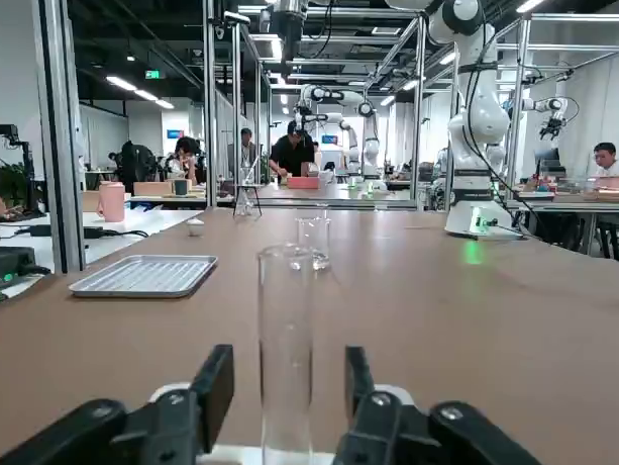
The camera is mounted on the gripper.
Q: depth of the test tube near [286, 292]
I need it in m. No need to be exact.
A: 0.13 m
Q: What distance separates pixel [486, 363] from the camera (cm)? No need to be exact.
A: 42 cm
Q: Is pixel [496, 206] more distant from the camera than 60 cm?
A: yes
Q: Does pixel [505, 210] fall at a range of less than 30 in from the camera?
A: no
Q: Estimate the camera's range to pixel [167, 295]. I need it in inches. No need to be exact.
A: 24 in
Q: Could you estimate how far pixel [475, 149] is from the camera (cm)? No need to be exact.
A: 120 cm
